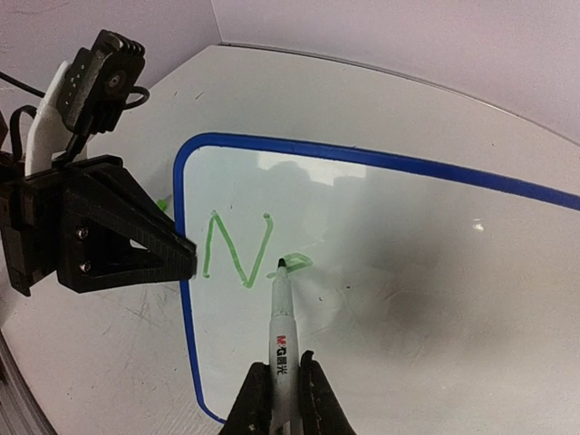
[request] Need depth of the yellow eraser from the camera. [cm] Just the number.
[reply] not found
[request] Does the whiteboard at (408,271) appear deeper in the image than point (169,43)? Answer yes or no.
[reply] no
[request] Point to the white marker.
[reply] (283,331)
